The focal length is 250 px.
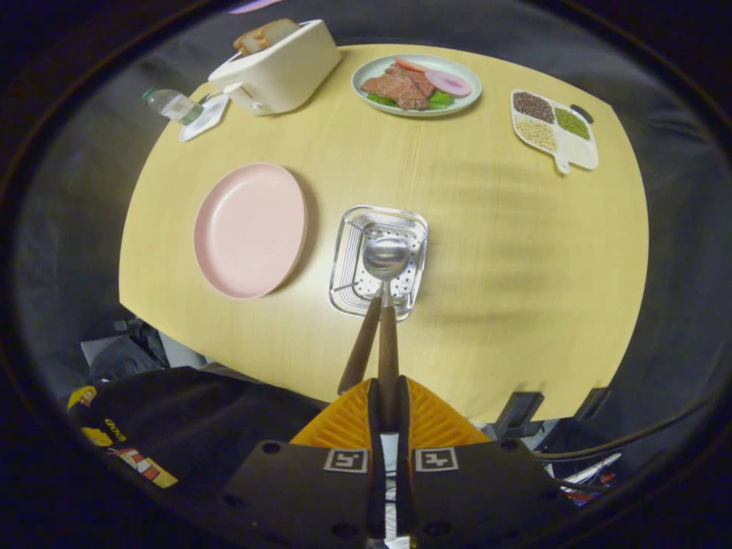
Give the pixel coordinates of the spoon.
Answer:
(386, 305)

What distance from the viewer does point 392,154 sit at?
311mm

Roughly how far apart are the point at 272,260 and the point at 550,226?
0.399 metres

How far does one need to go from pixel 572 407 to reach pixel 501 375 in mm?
207

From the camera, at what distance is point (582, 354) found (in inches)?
10.57

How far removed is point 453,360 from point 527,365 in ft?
0.394

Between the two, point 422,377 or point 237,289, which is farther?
point 237,289

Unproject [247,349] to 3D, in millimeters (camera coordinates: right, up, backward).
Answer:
(-195, -136, -356)

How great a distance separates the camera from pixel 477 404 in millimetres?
300

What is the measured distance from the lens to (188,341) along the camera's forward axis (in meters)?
0.380

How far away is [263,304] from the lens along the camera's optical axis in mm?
348

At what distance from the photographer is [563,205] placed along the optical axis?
27.0 cm

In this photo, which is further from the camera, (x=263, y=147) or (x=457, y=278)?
(x=263, y=147)

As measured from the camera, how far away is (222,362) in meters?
0.367

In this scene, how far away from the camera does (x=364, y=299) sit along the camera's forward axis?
0.301m

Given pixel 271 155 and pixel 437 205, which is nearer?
pixel 437 205

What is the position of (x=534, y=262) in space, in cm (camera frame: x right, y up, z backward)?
(22.7, 2.1, -28.4)

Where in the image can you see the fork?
(360, 354)

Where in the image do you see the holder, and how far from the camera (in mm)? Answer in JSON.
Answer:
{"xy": [352, 258], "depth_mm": 291}

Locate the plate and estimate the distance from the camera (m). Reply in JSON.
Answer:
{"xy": [248, 228], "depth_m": 0.345}

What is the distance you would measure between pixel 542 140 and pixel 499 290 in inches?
10.87
